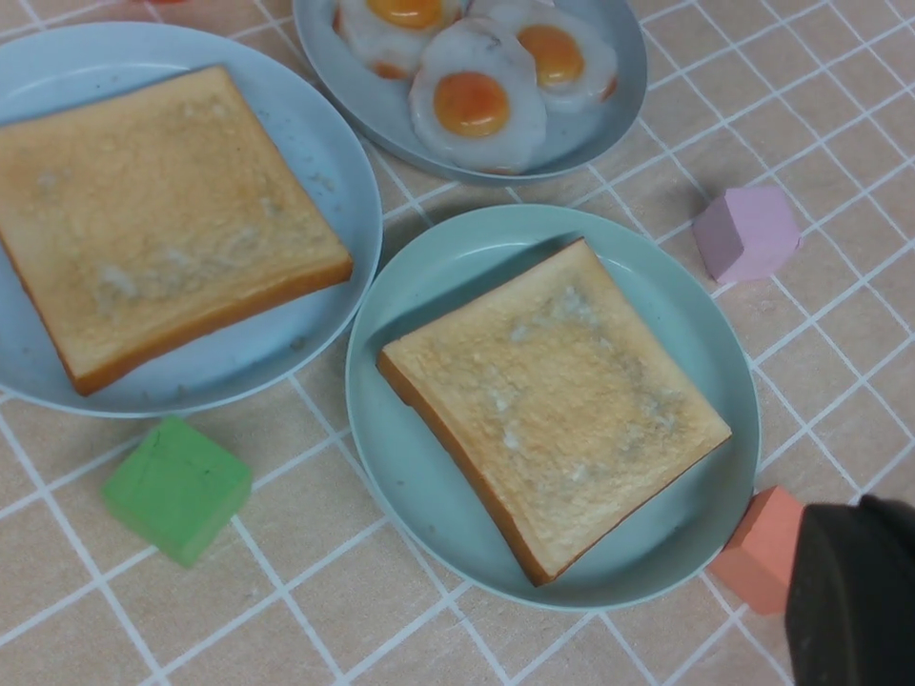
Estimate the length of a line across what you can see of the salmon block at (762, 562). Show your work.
Actual size: about 4.7 cm
Edge pixels: (740, 597), (801, 503)
Apparent size = sqrt((801 - 740)^2 + (597 - 503)^2) = 112 px
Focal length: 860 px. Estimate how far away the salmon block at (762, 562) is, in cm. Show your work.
Depth = focal length * actual size / apparent size = 860 * 4.7 / 112 = 36.1 cm
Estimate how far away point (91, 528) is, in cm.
30.8
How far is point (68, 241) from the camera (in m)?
0.335
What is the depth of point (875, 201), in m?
0.510
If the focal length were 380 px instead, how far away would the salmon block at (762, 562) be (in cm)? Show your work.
Depth = focal length * actual size / apparent size = 380 * 4.7 / 112 = 15.9 cm
